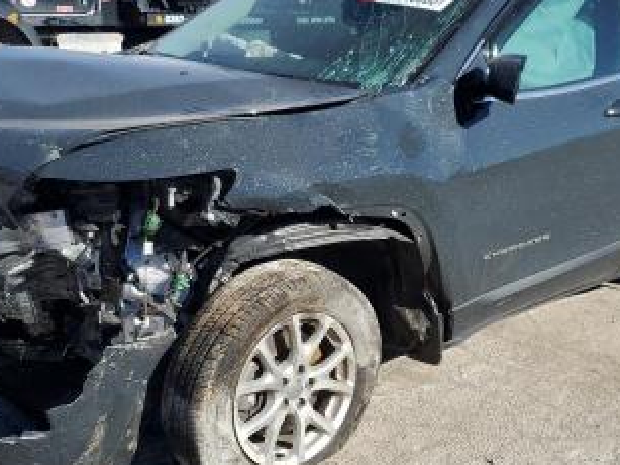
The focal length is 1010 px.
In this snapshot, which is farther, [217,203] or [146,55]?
[146,55]

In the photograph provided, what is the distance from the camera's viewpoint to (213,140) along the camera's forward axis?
10.1 feet

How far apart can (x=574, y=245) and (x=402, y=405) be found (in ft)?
3.13

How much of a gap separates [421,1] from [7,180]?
1825mm

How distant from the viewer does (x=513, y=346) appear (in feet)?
15.5

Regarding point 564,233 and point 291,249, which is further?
point 564,233

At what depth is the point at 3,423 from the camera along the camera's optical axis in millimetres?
3149

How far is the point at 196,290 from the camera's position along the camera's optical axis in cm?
322

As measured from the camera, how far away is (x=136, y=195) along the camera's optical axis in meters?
3.05

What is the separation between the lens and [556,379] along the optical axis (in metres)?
4.36

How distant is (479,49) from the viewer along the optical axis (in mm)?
3725

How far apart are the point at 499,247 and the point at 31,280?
1.75 meters

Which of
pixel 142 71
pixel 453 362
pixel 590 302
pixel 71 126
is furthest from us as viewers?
pixel 590 302

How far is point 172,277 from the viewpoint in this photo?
3.12 meters

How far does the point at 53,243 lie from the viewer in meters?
3.01

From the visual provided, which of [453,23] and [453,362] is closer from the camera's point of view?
[453,23]

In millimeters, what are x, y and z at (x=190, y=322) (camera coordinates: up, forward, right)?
(-282, 3199, -375)

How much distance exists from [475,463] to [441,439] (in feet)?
0.70

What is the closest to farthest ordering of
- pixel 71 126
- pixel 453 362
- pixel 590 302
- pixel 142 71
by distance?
1. pixel 71 126
2. pixel 142 71
3. pixel 453 362
4. pixel 590 302

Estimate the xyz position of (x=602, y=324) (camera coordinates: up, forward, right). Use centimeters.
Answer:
(-46, 501, 145)

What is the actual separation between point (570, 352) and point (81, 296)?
8.33 feet

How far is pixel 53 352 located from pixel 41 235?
1.29 feet

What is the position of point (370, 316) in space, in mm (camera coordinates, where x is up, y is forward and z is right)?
(-293, 3544, 212)
